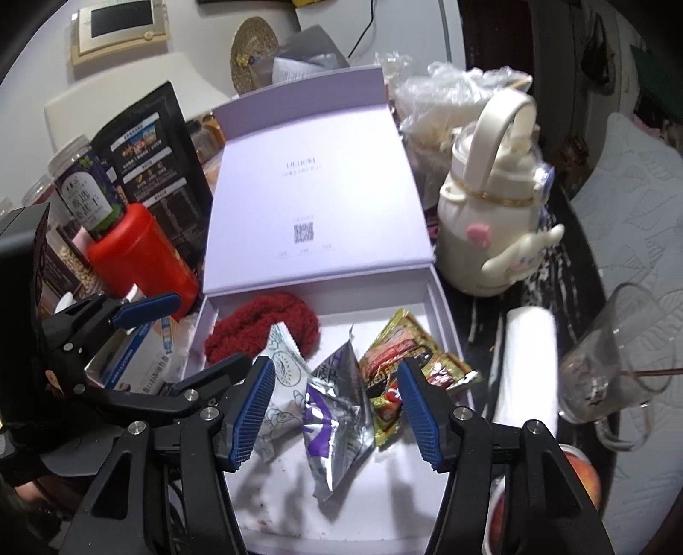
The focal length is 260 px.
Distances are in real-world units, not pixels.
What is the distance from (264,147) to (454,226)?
23.6 cm

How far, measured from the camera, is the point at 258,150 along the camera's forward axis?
0.280 metres

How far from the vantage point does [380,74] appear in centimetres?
23.2

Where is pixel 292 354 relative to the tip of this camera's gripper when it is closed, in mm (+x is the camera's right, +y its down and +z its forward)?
(-34, 12, 66)

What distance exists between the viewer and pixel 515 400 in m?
0.155

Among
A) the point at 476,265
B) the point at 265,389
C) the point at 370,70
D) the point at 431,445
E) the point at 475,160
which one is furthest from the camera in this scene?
the point at 370,70

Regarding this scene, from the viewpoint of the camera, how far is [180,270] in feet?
0.969

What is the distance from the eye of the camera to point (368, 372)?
0.558ft

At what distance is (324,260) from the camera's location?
229mm

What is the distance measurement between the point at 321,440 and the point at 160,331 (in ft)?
0.709

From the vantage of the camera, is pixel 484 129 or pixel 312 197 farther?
pixel 312 197

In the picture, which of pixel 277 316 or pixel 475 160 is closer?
pixel 475 160

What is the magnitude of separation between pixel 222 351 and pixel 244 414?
14.4cm

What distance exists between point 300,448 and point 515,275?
22.9 centimetres

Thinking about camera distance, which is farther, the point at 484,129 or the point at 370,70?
the point at 370,70

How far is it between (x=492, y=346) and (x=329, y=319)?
0.162 m

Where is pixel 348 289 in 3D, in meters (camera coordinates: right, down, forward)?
(0.011, -0.002, 0.237)

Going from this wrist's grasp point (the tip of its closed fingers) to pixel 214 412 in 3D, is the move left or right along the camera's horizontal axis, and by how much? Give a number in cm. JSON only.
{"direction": "left", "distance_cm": 4.1}

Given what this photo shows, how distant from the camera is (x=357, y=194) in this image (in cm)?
23.9

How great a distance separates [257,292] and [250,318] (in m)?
0.032

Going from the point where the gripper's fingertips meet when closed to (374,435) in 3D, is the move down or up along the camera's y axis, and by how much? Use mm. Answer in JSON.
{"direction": "down", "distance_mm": 63}

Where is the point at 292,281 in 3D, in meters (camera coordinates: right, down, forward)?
(-0.039, -0.008, 0.231)

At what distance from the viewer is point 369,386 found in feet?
0.537

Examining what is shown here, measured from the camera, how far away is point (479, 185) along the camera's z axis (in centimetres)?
15.5

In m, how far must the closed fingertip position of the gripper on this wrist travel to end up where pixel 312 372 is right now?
0.059

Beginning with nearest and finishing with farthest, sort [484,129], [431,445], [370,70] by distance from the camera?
[431,445]
[484,129]
[370,70]

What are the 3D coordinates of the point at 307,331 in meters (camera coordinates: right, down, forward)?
(-0.025, 0.034, 0.227)
